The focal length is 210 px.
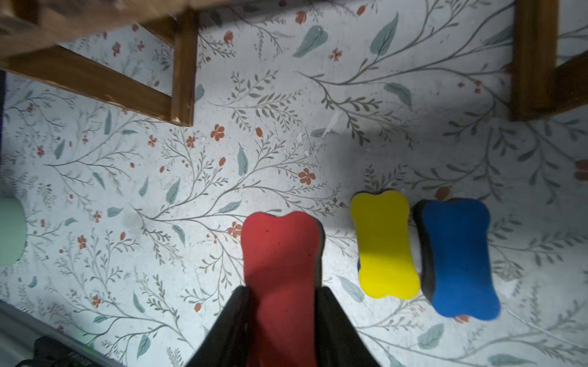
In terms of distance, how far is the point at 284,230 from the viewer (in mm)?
93

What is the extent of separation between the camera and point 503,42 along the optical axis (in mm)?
146

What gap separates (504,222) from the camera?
14.3 centimetres

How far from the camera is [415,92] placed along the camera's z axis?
164mm

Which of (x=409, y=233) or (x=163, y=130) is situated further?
(x=163, y=130)

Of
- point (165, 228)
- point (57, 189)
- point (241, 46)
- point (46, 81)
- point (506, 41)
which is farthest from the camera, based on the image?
point (57, 189)

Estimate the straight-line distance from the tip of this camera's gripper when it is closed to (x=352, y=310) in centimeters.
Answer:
10.8

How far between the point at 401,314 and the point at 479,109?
6.08 inches

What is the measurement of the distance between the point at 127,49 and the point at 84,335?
1.225 ft

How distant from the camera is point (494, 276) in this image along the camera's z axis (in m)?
0.14

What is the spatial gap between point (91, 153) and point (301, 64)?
31.5 cm

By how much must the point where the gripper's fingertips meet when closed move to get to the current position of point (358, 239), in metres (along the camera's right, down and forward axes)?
(0.055, -0.009, 0.060)

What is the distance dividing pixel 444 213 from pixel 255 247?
0.13 m

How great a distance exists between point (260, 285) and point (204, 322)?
0.19m

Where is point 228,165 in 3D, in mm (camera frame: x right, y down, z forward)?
(-60, -14, 218)

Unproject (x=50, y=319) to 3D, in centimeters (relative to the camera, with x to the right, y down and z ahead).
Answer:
(-35.6, 19.9, 31.3)

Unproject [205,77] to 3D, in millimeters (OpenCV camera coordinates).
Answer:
(-89, -108, 232)

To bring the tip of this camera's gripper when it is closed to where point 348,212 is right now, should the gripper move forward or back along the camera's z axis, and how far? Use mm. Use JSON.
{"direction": "forward", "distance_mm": 81}

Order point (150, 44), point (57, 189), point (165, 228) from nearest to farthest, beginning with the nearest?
1. point (165, 228)
2. point (150, 44)
3. point (57, 189)

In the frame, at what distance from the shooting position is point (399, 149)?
6.54 inches

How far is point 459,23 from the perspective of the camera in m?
0.15

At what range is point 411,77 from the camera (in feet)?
0.54

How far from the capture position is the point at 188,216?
233 millimetres

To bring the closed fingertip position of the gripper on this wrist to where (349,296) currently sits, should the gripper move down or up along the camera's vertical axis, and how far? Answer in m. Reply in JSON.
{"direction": "down", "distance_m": 0.041}

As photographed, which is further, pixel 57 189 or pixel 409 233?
pixel 57 189

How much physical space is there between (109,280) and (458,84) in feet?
1.40

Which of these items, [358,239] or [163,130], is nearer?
[358,239]
